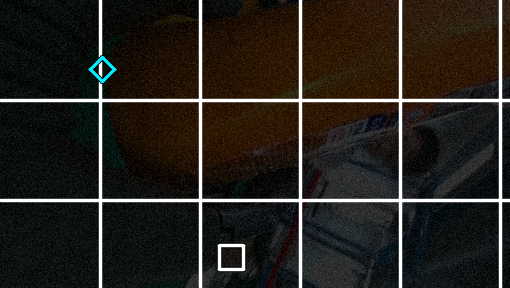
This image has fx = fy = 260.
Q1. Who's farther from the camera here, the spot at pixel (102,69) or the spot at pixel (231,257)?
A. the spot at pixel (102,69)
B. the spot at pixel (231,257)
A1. B

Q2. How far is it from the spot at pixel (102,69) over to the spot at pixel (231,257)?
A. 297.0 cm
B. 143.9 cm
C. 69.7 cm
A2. C

